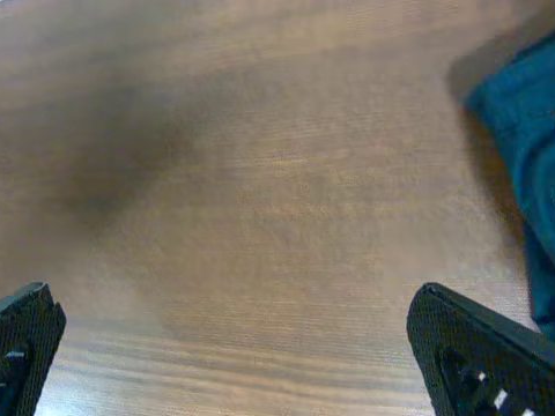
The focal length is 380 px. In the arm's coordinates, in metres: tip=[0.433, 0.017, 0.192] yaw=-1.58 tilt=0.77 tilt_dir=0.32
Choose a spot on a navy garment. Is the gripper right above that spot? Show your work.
Navy garment: at (538, 103)
Going straight down, the gripper lands at: (312, 328)
Error right in the picture ≈ 0.147 m
Error up in the picture ≈ 0.132 m
Picture right, in the arm's axes = (cos(yaw), sin(yaw)) = (cos(-1.58), sin(-1.58)) = (-0.009, -1.000)
Picture up, in the arm's axes = (-sin(yaw), cos(yaw)) = (1.000, -0.009)
Move = error right · picture right + error up · picture up = 0.147 · (-0.009, -1.000) + 0.132 · (1.000, -0.009) = (0.131, -0.148) m
Target = tip + move = (0.433, 0.017) + (0.131, -0.148) = (0.564, -0.131) m
Distance to move = √(0.131² + (-0.148)²) = 0.198 m
Lined up (within 0.02 m)? 0.198 ≥ 0.02, so no
